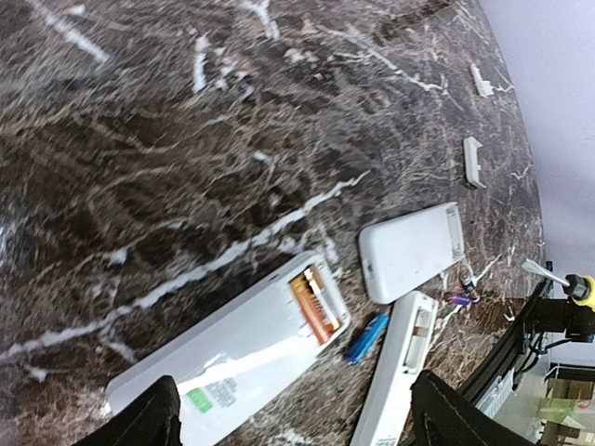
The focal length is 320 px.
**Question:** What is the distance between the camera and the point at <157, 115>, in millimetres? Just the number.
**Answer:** 148

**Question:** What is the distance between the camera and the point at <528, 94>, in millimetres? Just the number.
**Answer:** 535

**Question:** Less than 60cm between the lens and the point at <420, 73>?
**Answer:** Yes.

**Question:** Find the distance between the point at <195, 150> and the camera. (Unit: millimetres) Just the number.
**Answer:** 158

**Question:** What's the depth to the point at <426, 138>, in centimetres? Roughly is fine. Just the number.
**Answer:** 28

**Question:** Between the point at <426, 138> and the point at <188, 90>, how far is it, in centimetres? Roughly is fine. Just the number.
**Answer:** 22

